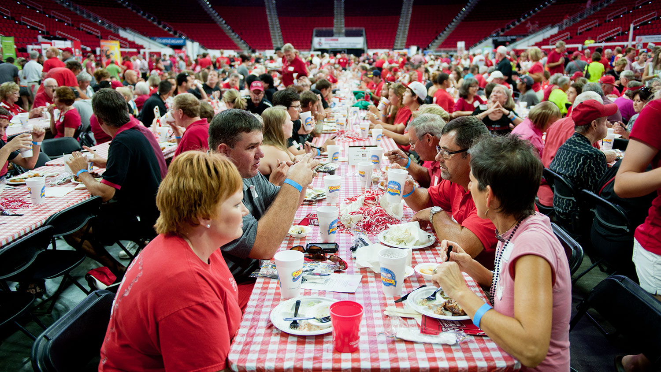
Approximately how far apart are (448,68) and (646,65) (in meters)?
5.90

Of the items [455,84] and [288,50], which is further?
[455,84]

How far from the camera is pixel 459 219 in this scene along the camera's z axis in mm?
2418

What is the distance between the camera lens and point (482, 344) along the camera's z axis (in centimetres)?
134

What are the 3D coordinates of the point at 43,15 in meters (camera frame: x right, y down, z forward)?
(-16.44, -9.77, 22.83)

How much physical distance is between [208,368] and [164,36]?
35501 millimetres

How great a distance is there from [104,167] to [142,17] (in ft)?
109

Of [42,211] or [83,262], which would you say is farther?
[83,262]

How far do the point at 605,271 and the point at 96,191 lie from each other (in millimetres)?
4403

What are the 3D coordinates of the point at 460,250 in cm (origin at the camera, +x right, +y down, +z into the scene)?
(57, 28, 175)

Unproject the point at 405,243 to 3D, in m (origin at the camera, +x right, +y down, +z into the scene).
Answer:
(0.41, 0.31, 2.15)

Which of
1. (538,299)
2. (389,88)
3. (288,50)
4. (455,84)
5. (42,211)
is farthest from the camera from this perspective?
(455,84)

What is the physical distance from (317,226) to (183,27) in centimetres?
3631

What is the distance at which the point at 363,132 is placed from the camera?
19.1 feet

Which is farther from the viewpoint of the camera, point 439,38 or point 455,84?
point 439,38

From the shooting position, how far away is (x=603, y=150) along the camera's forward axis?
14.6 ft

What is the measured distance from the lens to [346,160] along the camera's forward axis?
4289 millimetres

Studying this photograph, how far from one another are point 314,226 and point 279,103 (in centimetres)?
285

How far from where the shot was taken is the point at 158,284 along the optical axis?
120cm

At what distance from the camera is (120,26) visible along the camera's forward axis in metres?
29.1

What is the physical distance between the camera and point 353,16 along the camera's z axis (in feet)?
114

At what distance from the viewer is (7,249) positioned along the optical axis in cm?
226

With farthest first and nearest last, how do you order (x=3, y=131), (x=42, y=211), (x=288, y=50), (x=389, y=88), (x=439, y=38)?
(x=439, y=38)
(x=288, y=50)
(x=389, y=88)
(x=3, y=131)
(x=42, y=211)
